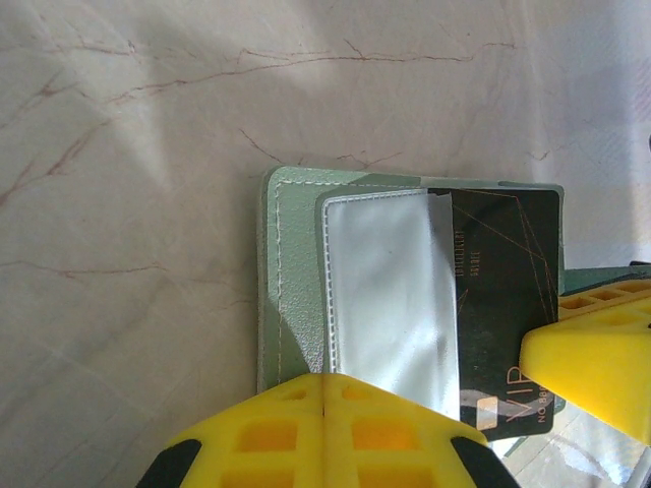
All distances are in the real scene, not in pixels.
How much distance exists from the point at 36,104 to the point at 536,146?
0.19 m

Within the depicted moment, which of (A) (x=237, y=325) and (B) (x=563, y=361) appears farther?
(B) (x=563, y=361)

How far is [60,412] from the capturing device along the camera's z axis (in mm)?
64

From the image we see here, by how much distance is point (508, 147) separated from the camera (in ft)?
0.54

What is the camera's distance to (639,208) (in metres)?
0.32

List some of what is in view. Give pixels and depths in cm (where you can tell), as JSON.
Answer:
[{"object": "clear pocket", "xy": [387, 295]}, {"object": "dark vip card", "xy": [509, 275], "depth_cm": 13.0}]

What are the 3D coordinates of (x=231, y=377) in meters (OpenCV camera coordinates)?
(-0.019, 0.028, 0.084)

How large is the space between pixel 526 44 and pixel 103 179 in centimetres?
18.6

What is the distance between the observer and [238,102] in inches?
3.32

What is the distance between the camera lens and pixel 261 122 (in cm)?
8.8

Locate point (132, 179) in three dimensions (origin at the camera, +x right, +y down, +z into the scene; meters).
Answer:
(-0.033, -0.012, 0.071)

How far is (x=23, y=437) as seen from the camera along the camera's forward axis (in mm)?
61

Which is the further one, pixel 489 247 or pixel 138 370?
pixel 489 247

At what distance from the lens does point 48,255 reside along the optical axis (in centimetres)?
6.3

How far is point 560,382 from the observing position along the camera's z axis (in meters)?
0.13

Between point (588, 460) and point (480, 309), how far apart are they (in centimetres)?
19.9

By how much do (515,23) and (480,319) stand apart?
13.0 cm

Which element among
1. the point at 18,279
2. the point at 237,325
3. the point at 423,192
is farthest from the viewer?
the point at 423,192
